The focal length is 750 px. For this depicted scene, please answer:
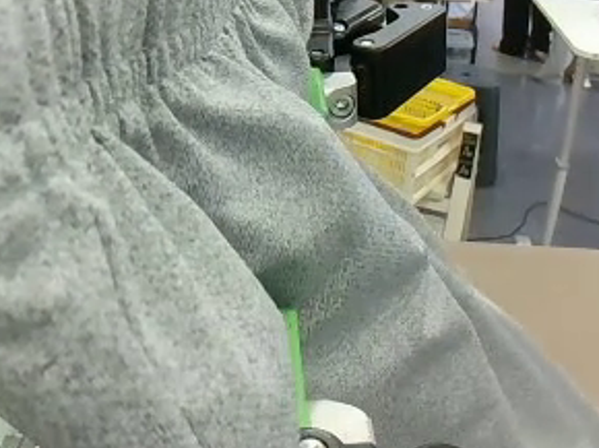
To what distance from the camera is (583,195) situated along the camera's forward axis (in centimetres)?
292.8

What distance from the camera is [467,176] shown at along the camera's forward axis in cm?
201.9

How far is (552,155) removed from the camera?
3224 millimetres

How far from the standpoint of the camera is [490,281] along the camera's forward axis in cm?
84.5

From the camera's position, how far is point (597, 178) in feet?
10.012

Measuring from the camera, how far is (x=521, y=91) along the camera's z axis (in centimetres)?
389.8

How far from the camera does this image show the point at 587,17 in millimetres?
1915
